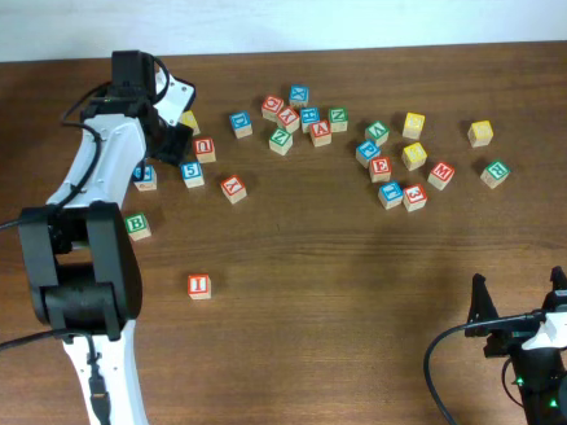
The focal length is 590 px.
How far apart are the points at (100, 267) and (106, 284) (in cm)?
2.0
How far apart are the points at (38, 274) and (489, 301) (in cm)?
50.7
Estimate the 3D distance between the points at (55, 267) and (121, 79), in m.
0.319
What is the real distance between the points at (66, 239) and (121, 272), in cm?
7.8
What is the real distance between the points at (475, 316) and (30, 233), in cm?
52.6
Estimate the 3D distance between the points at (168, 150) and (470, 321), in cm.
50.8
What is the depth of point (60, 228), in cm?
58.9
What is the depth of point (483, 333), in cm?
72.7
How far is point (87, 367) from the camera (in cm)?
60.9
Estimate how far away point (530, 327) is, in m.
0.702
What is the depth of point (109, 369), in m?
0.613
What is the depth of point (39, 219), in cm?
55.6
